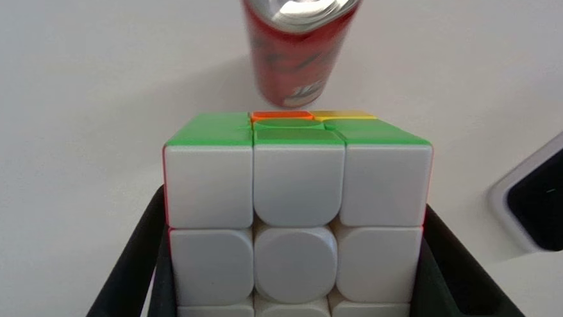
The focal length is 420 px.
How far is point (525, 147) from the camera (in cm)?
32.2
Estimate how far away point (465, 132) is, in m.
0.325
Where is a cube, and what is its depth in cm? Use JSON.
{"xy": [211, 258], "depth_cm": 9.8}
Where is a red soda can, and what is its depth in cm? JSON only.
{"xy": [299, 2], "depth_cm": 18.4}
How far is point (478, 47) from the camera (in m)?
0.325
